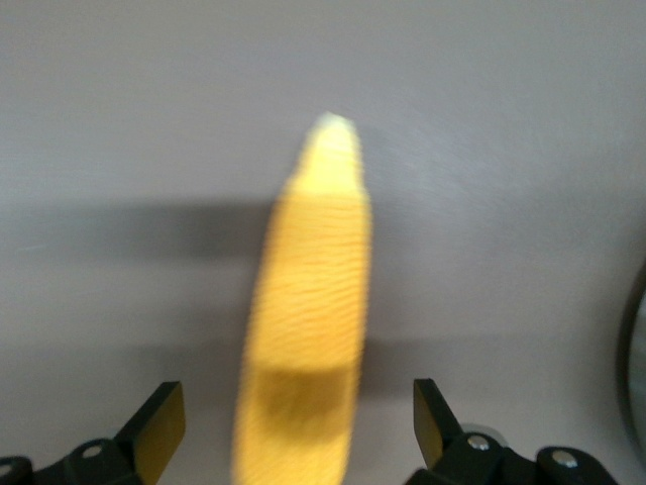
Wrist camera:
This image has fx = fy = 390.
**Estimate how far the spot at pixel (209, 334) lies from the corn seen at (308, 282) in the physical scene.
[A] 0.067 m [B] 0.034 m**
[A] 0.067 m

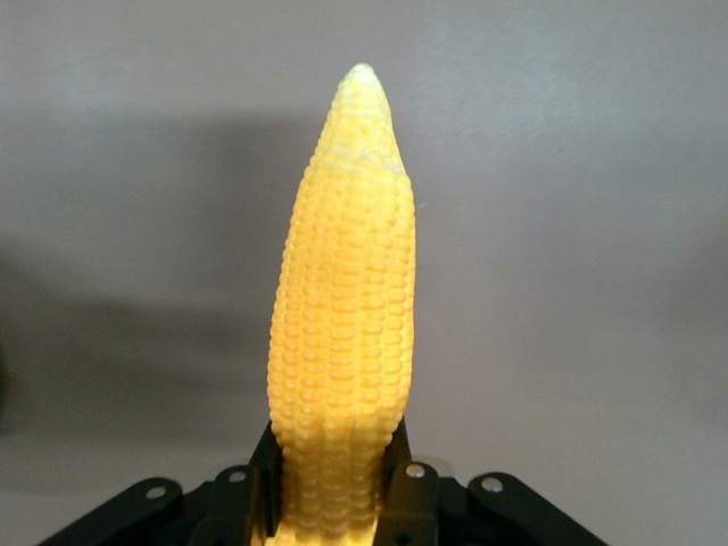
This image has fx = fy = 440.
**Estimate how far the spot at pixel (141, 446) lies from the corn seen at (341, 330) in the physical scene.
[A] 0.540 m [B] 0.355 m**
[B] 0.355 m

